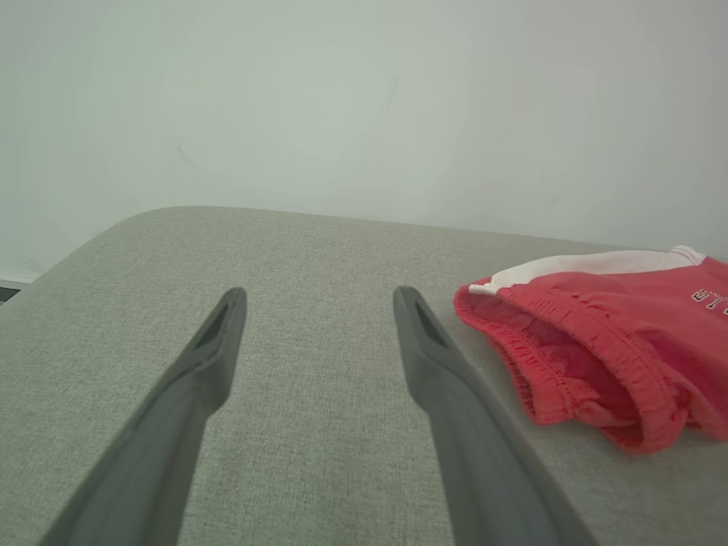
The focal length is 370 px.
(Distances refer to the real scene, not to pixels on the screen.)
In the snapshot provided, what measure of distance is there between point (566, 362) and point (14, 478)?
11.54 inches

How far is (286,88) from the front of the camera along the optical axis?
0.526 metres

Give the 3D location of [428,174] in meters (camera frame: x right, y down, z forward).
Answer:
(0.096, -0.149, 0.584)

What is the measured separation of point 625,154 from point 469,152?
0.217 m

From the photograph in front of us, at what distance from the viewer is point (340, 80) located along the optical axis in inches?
20.57

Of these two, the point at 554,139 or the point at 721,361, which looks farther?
the point at 554,139

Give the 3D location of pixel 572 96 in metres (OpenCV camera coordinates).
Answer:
(0.280, -0.237, 0.532)

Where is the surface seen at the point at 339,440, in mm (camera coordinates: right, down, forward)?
(-13, 90, 193)

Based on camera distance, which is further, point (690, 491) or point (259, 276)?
point (259, 276)

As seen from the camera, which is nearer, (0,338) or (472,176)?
(0,338)

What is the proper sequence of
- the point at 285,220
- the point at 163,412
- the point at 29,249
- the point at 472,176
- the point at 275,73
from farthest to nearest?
the point at 29,249
the point at 472,176
the point at 275,73
the point at 285,220
the point at 163,412

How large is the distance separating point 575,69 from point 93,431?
0.647m

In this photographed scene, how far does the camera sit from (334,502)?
168 mm

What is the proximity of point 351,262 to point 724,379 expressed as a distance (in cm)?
24.8

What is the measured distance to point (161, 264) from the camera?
320 millimetres

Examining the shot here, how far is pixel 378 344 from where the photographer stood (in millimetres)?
252

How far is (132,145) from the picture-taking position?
1.843 feet

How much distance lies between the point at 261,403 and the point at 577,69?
0.573m

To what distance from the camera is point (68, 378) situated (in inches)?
8.03

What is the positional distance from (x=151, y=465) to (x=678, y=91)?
70.7cm

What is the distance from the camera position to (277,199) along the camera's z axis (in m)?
0.602

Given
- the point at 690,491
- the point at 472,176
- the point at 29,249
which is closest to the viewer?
the point at 690,491

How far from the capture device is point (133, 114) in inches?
21.25
